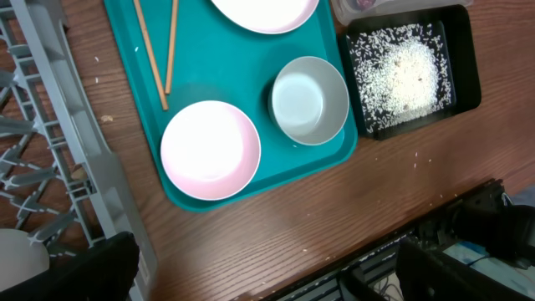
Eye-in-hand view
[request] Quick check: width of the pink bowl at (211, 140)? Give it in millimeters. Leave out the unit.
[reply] 117
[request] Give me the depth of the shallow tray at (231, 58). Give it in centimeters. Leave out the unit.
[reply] 37.7
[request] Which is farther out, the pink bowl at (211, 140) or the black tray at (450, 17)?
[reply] black tray
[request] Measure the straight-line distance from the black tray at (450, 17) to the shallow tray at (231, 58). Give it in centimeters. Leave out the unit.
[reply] 42.4
